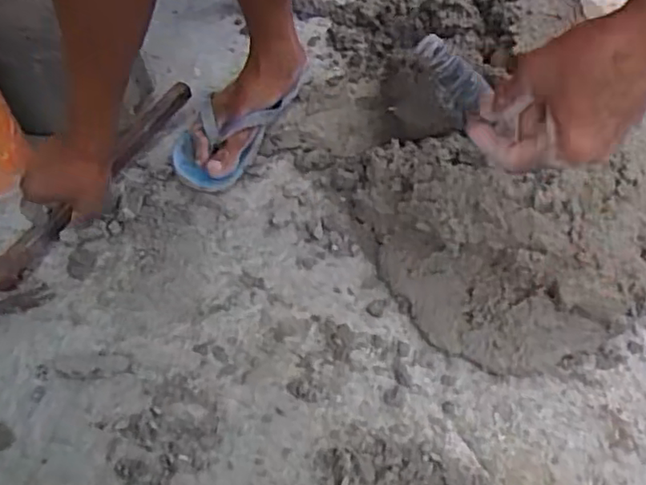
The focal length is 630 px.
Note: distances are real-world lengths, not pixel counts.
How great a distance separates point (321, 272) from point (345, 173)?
0.122 metres

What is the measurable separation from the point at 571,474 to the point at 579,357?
11.0 centimetres

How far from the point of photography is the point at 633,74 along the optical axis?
0.348m

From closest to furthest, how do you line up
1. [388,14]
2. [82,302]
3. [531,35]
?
[82,302], [531,35], [388,14]

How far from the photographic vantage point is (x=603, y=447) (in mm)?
554

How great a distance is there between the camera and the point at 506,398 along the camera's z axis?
0.588 meters

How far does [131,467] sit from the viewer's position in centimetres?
54.7

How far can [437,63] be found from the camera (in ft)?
1.929

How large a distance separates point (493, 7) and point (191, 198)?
0.425 metres

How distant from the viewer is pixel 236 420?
577mm

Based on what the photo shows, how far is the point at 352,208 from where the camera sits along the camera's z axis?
71.4 centimetres

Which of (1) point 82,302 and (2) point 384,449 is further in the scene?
(1) point 82,302

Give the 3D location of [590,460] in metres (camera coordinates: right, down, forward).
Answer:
(0.228, 0.187, 0.548)

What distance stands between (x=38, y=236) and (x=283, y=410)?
32.0cm

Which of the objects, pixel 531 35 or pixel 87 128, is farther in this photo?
pixel 531 35

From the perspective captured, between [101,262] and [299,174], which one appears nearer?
[101,262]

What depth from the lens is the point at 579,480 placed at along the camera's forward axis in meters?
0.539

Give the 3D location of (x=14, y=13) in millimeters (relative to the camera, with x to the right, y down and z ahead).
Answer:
(-341, -253, 679)

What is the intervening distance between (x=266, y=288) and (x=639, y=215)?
374 millimetres

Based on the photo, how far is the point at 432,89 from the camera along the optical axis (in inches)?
28.28

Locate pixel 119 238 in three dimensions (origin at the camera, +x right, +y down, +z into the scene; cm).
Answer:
(-22.6, -0.4, 68.2)

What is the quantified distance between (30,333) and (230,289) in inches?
8.22

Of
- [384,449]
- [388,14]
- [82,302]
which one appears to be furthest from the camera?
[388,14]
